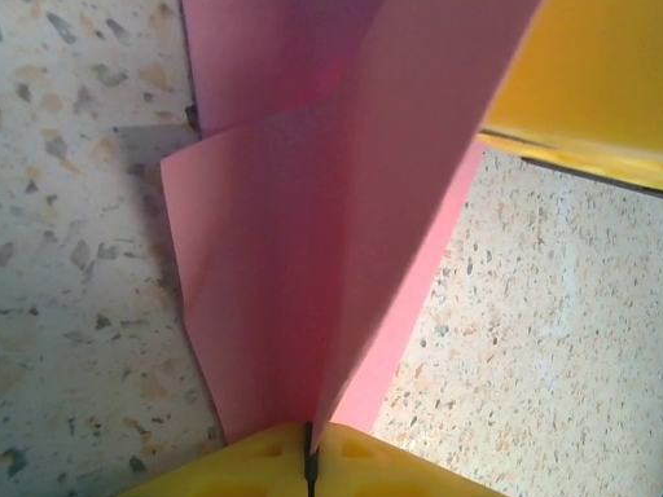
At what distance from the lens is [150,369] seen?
0.243 feet

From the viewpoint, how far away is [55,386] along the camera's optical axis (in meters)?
0.064

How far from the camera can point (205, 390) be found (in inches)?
3.19

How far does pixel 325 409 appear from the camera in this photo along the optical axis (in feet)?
0.262

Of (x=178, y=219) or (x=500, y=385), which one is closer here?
(x=178, y=219)

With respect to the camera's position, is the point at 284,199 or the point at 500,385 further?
the point at 500,385

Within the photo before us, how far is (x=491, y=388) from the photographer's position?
149 millimetres

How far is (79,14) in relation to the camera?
64mm

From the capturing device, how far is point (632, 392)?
0.821ft

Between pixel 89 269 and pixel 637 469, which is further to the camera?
pixel 637 469

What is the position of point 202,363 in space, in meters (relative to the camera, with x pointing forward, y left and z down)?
(0.079, 0.020, 0.018)

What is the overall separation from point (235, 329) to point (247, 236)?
0.015m

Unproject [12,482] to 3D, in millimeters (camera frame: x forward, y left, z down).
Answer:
(61, 41, 30)

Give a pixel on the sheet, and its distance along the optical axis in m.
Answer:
[306, 212], 0.080 m

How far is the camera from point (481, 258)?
0.139 metres

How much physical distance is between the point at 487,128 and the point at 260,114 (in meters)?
0.035

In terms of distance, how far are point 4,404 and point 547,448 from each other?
0.177 m

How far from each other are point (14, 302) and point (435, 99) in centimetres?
5.8
